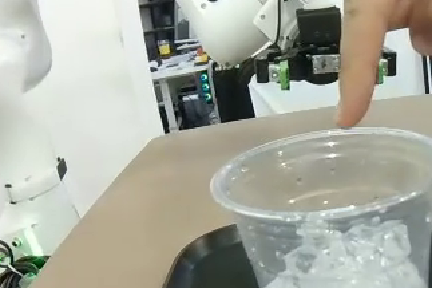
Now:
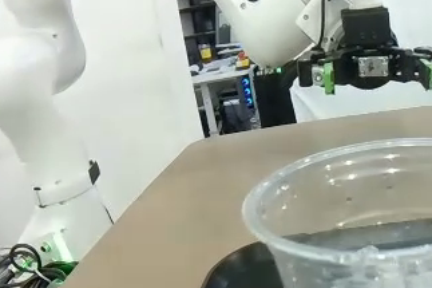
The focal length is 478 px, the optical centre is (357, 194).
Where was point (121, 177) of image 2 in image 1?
[85, 174]
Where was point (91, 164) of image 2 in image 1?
[59, 160]
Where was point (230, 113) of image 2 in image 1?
[189, 108]
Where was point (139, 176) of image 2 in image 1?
[102, 173]
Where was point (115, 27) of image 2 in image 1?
[77, 25]
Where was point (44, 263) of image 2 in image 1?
[16, 257]
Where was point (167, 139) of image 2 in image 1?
[129, 136]
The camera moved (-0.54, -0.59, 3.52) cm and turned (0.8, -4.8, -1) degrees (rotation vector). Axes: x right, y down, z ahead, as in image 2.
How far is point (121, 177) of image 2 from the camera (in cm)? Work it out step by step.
Match in image 1: (85, 174)
Lens distortion: too large to triangulate
Depth by eye: about 167.7 cm
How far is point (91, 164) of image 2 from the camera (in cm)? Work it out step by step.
Match in image 1: (59, 160)
Lens distortion: too large to triangulate
Depth by eye: about 69.2 cm
